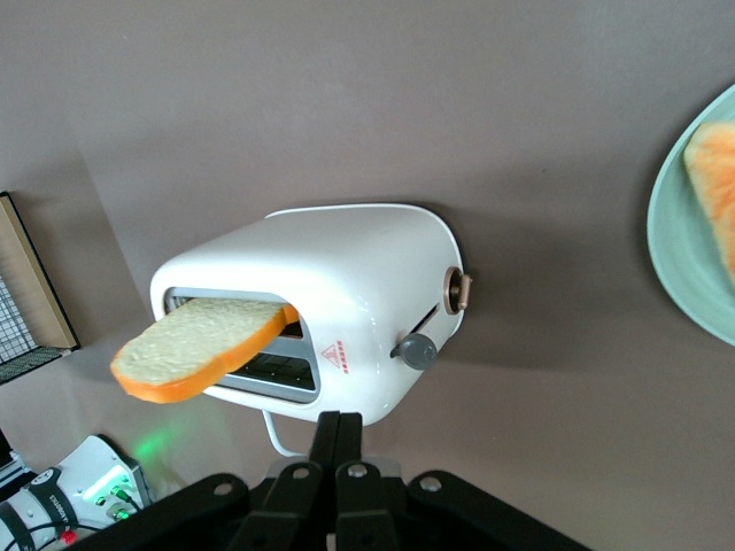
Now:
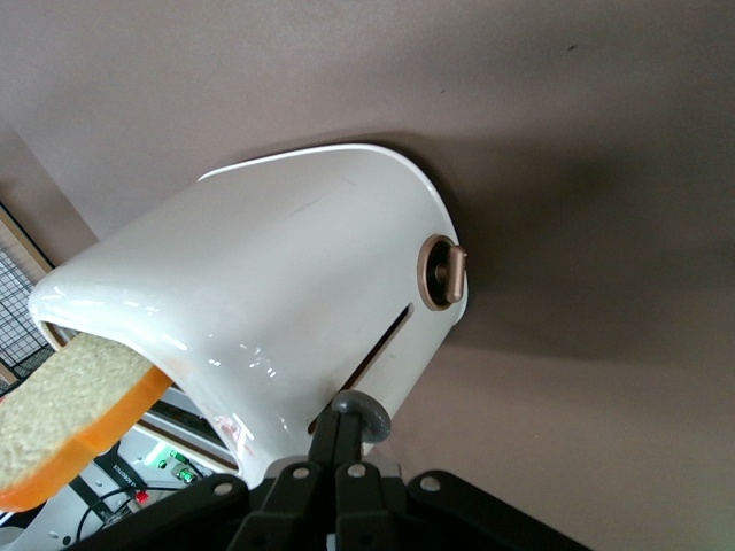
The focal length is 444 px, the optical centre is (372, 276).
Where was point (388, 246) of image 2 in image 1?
[430, 264]
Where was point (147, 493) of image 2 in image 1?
[76, 532]
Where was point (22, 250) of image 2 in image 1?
[22, 262]
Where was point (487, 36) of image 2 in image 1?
[498, 156]
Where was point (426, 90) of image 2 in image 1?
[456, 179]
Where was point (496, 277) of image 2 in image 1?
[482, 305]
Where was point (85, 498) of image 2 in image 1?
[12, 529]
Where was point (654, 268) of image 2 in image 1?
[581, 302]
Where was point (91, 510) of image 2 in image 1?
[15, 542]
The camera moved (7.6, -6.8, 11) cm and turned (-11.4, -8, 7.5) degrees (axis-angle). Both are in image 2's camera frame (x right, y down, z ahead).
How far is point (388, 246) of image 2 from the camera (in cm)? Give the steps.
Same point in image 1: (430, 264)
Lens distortion: small
Corrected for the turn = (430, 264) rotated by (11.4, 8, -7.5) degrees = (489, 160)
Disparity in x = 489 − 388 = 101 px
Pixels from centre = 489 − 372 = 117 px
Depth = (focal length × move right − pixels from centre × move ahead) / disparity = (444 × 7.6 − 117 × 11) / 101 = (3374.4 − 1287) / 101 = 2087.4 / 101 = 20.7 cm
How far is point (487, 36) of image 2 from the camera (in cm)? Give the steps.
Same point in image 1: (498, 156)
Lens distortion: small
Corrected for the turn = (498, 156) rotated by (11.4, 8, -7.5) degrees = (557, 22)
Disparity in x = 557 − 487 = 70 px
Pixels from centre = 557 − 372 = 185 px
Depth = (focal length × move right − pixels from centre × move ahead) / disparity = (444 × 7.6 − 185 × 11) / 70 = (3374.4 − 2035) / 70 = 1339.4 / 70 = 19.1 cm
